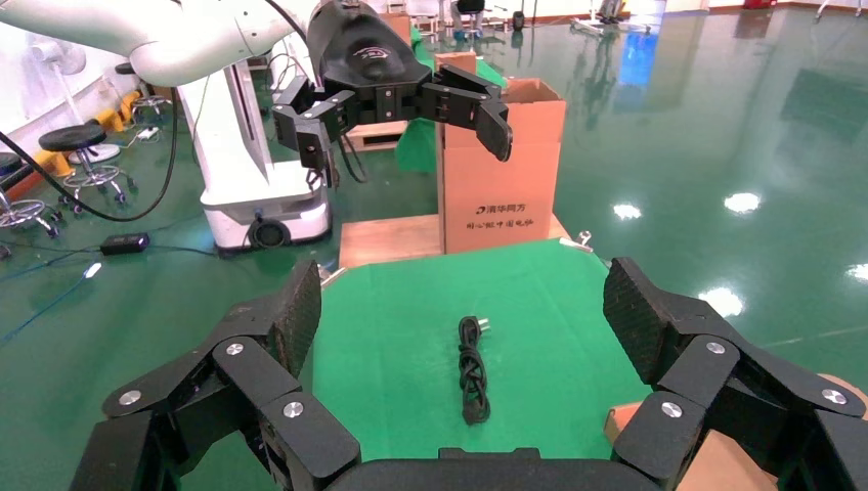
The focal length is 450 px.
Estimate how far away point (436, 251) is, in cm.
212.7
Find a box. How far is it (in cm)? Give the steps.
Pixel: (495, 199)
Edges: (439, 166), (557, 164)
Span in the image = √((557 − 439)² + (166 − 164)²) = 118 px
Actual span ≈ 41.2 cm
Distance from the camera = focal length × actual span ÷ span in the image = 450 × 41.2 ÷ 118 = 157.1 cm
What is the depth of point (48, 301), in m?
2.061
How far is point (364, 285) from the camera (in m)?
0.907
